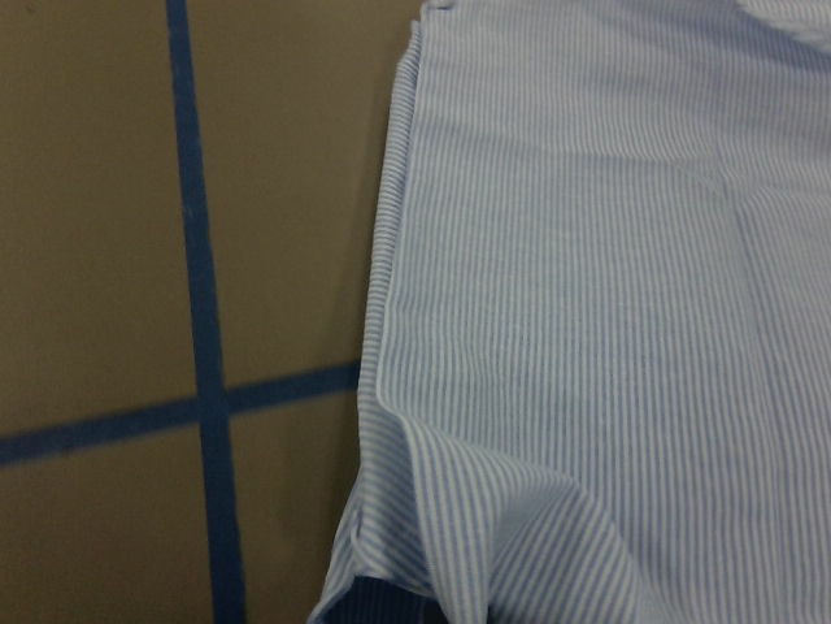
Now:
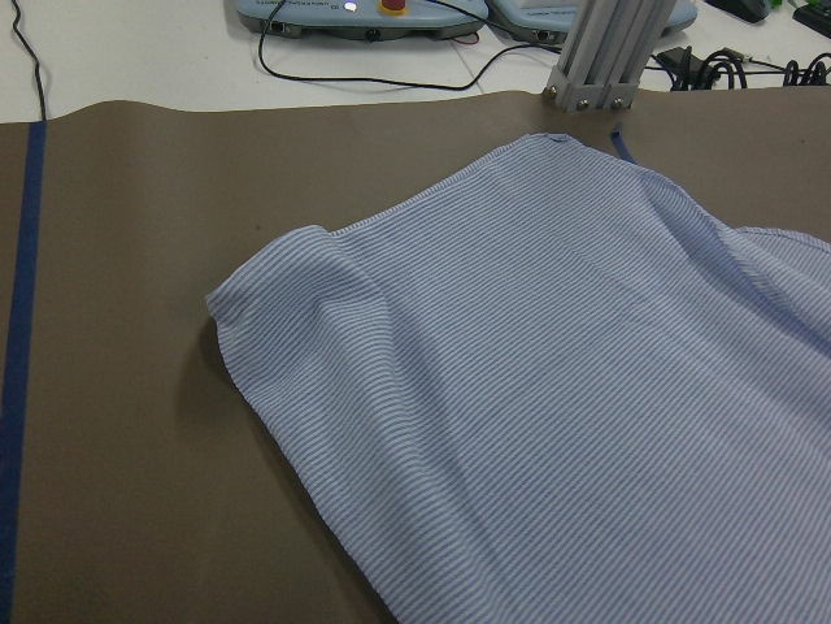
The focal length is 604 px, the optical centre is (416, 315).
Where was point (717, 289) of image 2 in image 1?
out of view
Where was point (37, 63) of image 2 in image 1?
out of view
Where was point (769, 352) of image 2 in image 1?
out of view
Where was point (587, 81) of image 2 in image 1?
out of view
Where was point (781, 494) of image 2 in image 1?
out of view
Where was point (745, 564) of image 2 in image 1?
out of view
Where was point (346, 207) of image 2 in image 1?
out of view
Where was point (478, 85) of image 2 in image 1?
out of view
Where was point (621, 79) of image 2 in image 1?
out of view
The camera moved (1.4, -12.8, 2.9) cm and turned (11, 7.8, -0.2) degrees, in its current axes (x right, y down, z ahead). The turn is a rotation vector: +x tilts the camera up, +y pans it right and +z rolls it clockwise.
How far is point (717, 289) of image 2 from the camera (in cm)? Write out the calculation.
Match in image 1: out of view, so can't triangulate
Depth: about 38.0 cm
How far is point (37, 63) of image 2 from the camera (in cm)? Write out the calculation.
Match in image 1: out of view, so can't triangulate
Depth: about 58.9 cm
